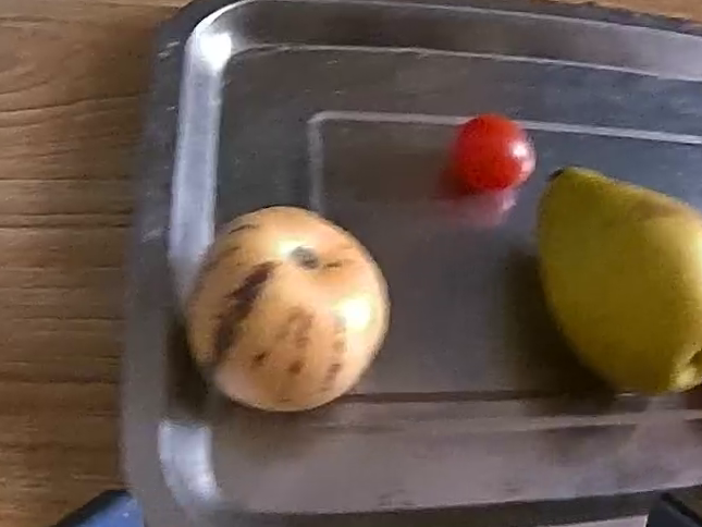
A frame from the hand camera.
To spot the yellow-green pear near the beginning of an edge-to-edge sweep of the photo, should the sweep begin at the left or right edge?

right

If told to leave out the wider object, which of the metal tray @ (475, 451) or the yellow-green pear would you keep?

the yellow-green pear

A tight bounding box around the yellow-green pear must grow to also include the small round tan-brown fruit @ (287, 303). Which side edge has to be pushed outward, the left or right one?

left

If the metal tray @ (475, 451) were tagged 'large' and the yellow-green pear tagged 'small', would the tags be wrong?

no

